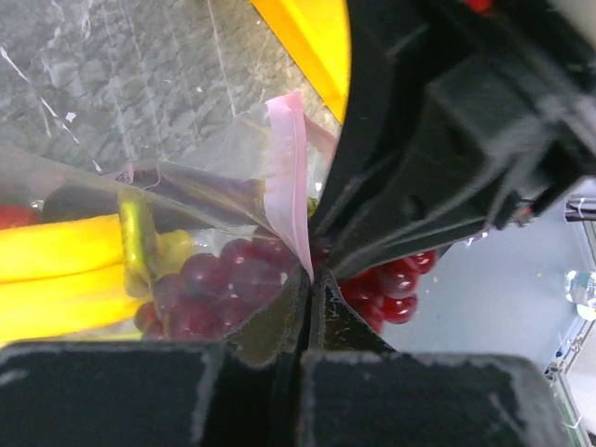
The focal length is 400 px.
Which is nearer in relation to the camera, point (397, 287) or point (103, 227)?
point (397, 287)

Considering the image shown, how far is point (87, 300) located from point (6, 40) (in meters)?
0.214

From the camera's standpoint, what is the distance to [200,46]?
39.2cm

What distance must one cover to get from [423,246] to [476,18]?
0.090 m

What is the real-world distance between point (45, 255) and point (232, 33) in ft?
0.887

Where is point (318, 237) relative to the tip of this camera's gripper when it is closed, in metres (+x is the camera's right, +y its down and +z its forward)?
(0.002, -0.013, 0.009)

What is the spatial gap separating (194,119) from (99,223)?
16.0 centimetres

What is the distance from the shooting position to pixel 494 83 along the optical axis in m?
0.075

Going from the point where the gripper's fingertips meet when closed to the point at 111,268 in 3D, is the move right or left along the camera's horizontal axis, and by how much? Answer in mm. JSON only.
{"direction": "left", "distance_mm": 125}

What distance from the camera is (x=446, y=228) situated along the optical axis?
0.143 meters

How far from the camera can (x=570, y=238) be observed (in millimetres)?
754

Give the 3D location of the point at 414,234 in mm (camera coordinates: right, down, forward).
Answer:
(43, 4, 144)

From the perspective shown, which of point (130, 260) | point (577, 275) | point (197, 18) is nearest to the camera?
point (130, 260)

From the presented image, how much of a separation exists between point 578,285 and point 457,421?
0.899 meters

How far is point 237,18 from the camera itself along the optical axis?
407mm

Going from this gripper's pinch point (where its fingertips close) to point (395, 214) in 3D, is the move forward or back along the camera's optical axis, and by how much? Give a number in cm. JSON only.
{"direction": "back", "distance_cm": 2.7}

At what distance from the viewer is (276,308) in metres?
0.101

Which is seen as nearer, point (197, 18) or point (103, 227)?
point (103, 227)

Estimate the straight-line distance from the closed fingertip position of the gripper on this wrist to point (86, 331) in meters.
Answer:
0.191

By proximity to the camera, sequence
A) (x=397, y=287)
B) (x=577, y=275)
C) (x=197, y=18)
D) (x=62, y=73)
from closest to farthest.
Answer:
(x=397, y=287) → (x=62, y=73) → (x=197, y=18) → (x=577, y=275)

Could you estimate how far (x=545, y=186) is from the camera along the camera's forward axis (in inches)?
4.46

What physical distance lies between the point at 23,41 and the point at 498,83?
372mm

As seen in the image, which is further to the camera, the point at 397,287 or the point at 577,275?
the point at 577,275

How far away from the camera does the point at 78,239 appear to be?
10.38 inches

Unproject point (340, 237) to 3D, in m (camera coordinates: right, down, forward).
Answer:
(0.016, 0.005, 0.149)

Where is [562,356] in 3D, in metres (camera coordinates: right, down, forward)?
(0.537, 0.270, 0.766)

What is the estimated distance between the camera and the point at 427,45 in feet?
0.286
